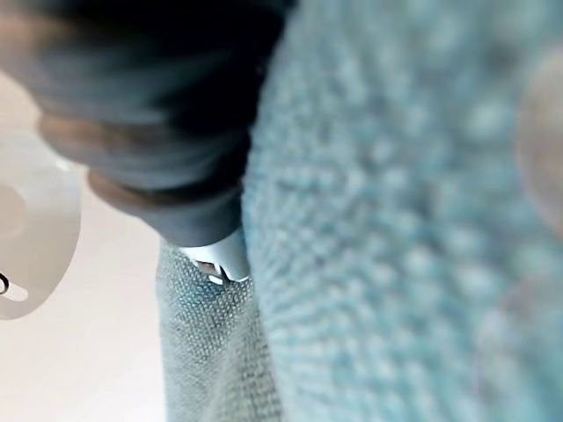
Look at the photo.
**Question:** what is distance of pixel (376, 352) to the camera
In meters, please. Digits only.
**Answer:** 0.05

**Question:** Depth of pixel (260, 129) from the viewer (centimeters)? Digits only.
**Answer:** 7

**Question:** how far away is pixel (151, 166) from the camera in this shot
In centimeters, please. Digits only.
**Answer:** 7

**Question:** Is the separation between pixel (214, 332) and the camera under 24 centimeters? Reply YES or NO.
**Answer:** YES

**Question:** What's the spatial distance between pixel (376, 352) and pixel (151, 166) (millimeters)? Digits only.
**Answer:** 69

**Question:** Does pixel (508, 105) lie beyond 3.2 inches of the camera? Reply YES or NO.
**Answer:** NO

